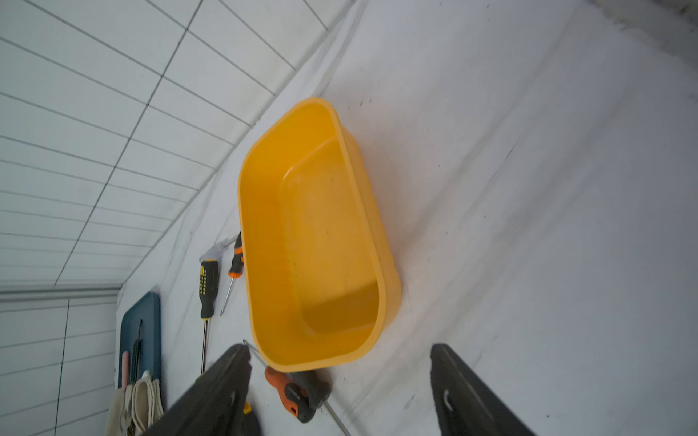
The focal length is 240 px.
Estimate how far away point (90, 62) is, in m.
0.329
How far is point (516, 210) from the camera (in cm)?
19.1
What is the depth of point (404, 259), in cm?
23.7
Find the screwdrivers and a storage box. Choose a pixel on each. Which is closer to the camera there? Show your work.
Screwdrivers: pixel (209, 282), depth ≈ 41.2 cm
Storage box: pixel (264, 195), depth ≈ 33.7 cm
Comparison: 33.7 < 41.2
Closer to the camera: storage box
